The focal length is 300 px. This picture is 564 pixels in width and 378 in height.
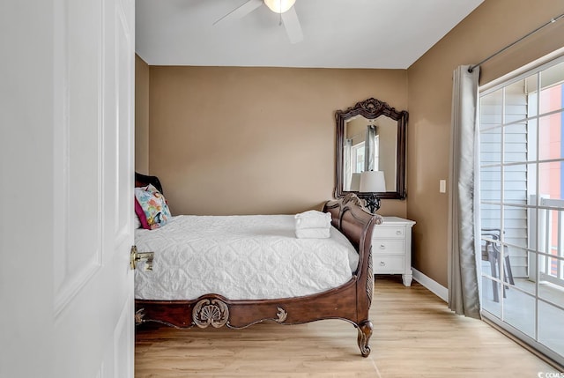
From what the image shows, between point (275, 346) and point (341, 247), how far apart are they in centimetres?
86

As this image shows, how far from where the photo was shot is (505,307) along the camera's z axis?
233 cm

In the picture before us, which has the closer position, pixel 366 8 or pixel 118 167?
pixel 118 167

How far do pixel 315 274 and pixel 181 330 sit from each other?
1198 millimetres

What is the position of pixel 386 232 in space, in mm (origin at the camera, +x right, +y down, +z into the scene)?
(1172, 485, 3311)

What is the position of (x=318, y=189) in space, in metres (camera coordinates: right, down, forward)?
(0.48, 0.01, 3.85)

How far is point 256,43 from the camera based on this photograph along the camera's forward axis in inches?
125

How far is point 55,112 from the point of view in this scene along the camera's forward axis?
0.38m

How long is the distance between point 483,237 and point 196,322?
2.39 meters

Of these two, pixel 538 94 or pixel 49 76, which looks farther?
pixel 538 94

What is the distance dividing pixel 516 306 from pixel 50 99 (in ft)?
9.70

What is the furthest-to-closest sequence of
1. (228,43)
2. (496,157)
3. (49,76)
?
(228,43) > (496,157) > (49,76)

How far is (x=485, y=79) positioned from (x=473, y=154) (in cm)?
63

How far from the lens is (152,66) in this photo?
3729mm

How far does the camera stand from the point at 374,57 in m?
3.52

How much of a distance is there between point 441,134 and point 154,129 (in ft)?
11.0

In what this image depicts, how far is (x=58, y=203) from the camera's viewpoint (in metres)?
0.39

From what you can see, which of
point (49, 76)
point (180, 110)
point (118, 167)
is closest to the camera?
point (49, 76)

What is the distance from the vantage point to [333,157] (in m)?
3.85

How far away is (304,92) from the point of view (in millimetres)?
3826

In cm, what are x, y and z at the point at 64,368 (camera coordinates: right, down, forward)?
(-30, 25, 41)

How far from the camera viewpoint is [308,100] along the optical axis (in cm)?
383

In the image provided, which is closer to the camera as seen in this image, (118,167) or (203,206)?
(118,167)
